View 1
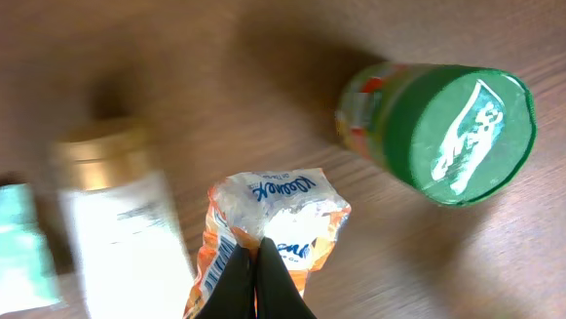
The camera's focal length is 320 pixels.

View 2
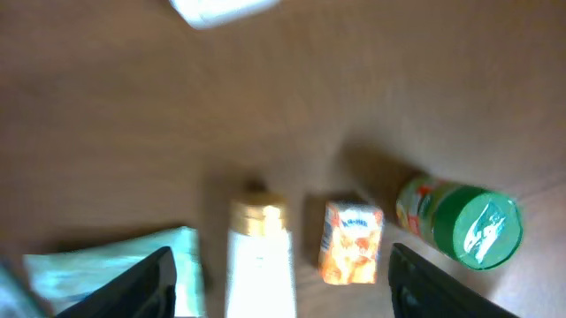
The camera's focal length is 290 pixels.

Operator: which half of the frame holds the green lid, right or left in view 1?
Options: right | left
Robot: right
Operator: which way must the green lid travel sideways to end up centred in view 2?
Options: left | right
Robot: left
